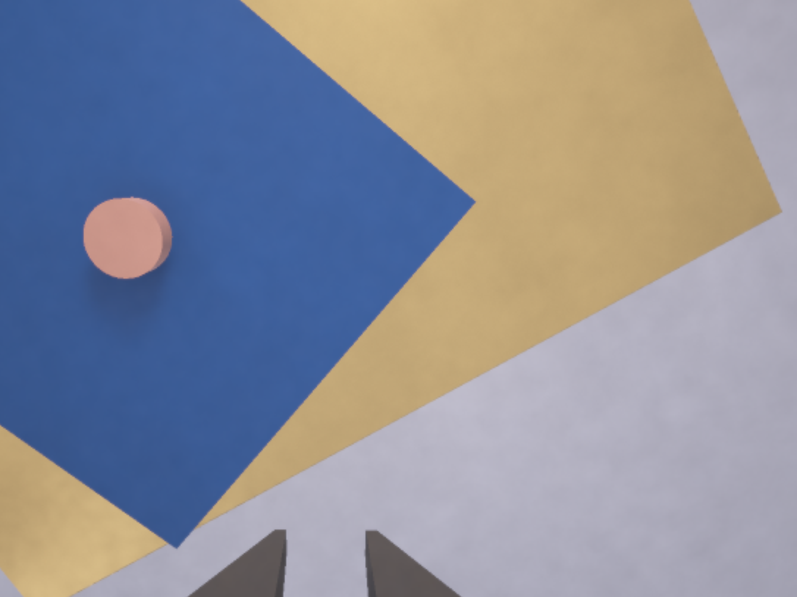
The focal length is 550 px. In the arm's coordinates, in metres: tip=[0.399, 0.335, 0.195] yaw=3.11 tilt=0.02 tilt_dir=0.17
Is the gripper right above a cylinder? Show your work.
Cylinder: at (126, 236)
Where the gripper would land: (337, 283)
Error right in the picture ≈ -0.140 m
Error up in the picture ≈ 0.034 m
Picture right, in the arm's axes = (cos(yaw), sin(yaw)) = (cos(3.11), sin(3.11)) = (-1.000, 0.032)
Picture up, in the arm's axes = (-sin(yaw), cos(yaw)) = (-0.032, -1.000)
Move = error right × picture right + error up × picture up = -0.140 × (-1.000, 0.032) + 0.034 × (-0.032, -1.000) = (0.139, -0.038) m
Target = tip + move = (0.399, 0.335) + (0.139, -0.038) = (0.538, 0.297) m
Distance to move = √(0.139² + (-0.038)²) = 0.144 m
Lined up (within 0.02 m)? 0.144 ≥ 0.02, so no
